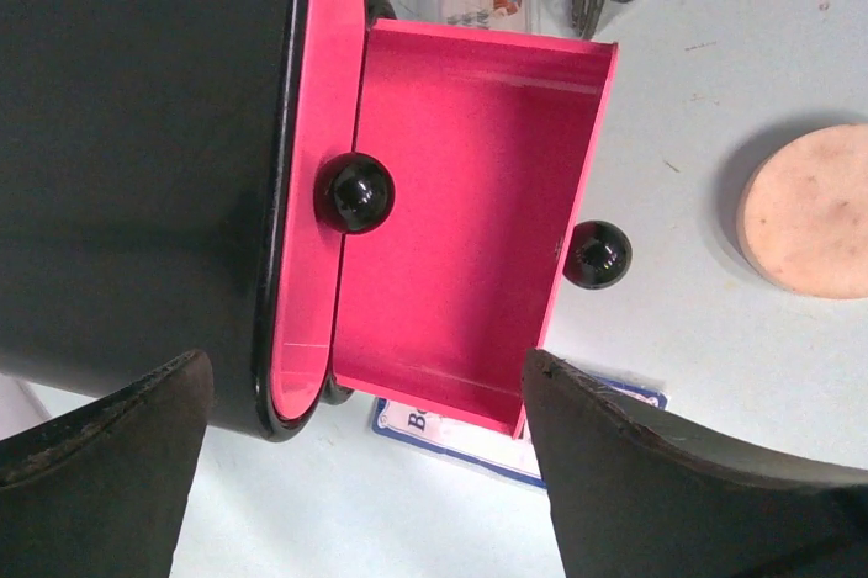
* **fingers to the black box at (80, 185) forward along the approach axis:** 78 millimetres.
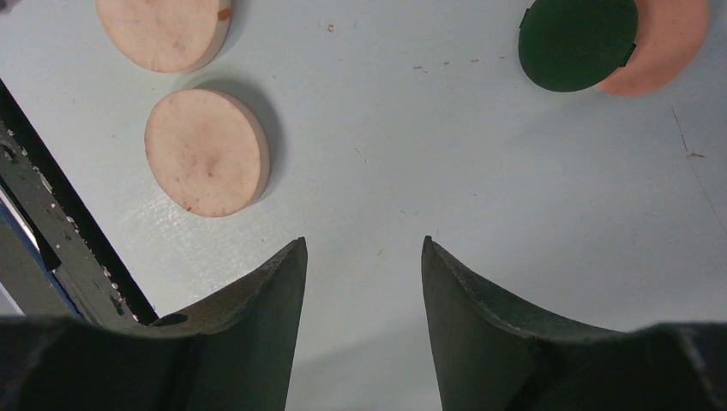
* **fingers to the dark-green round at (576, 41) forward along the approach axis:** 91 millimetres.
